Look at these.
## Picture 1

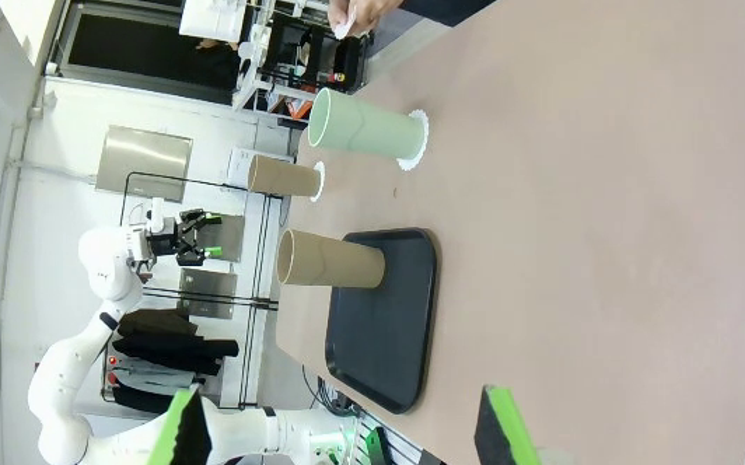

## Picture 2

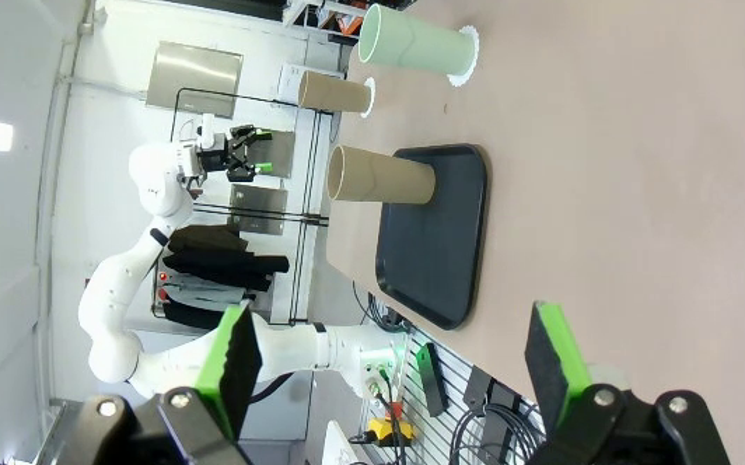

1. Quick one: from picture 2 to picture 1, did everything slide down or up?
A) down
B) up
A) down
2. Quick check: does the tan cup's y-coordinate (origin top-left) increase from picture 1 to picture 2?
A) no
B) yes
A) no
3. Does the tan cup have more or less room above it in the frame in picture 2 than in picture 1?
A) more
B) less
B) less
